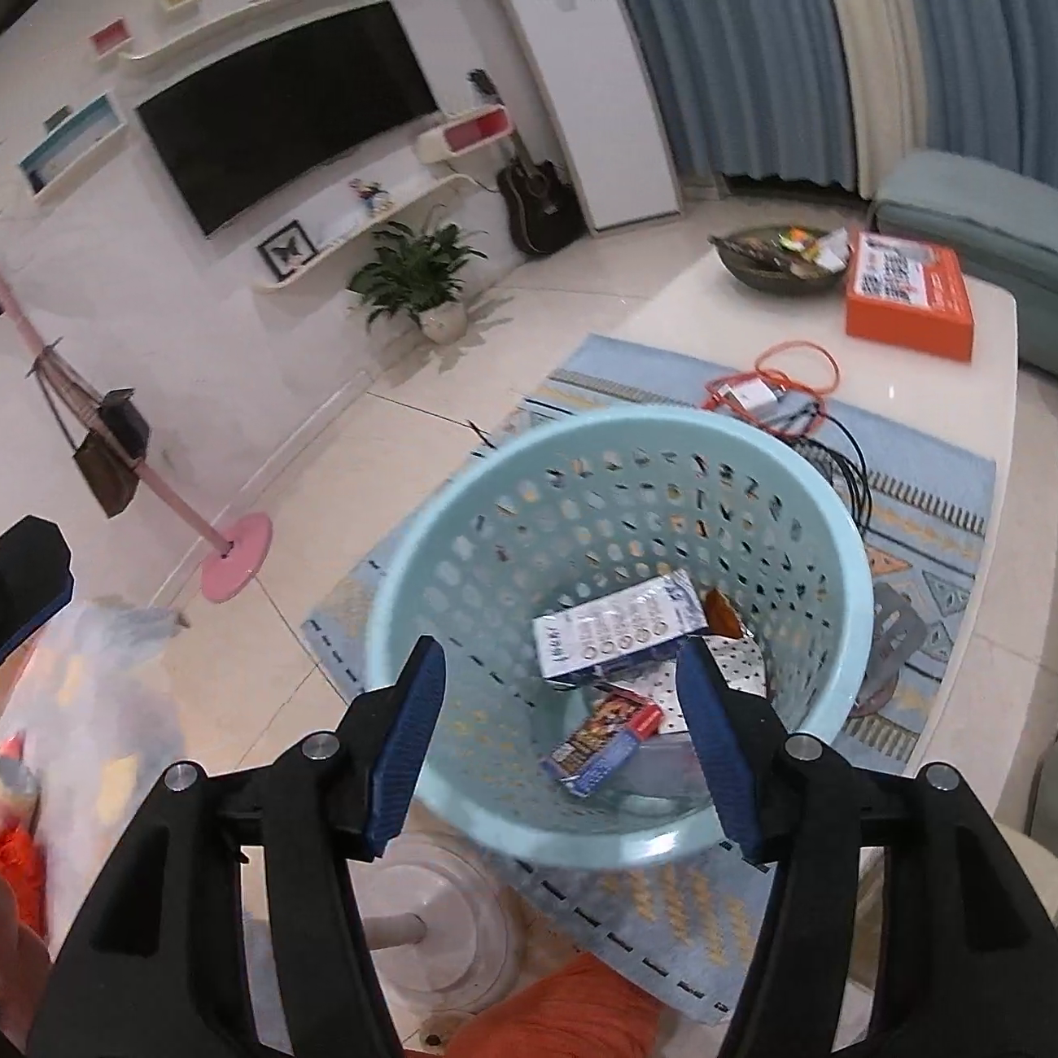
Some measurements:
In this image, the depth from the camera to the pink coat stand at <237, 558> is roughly 146.0cm.
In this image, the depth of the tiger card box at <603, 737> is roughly 35.7cm.
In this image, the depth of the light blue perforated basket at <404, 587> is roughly 29.3cm.
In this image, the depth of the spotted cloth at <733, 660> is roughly 36.9cm.
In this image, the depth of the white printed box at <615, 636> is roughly 37.5cm.
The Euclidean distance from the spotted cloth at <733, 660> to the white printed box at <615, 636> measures 9.6cm.
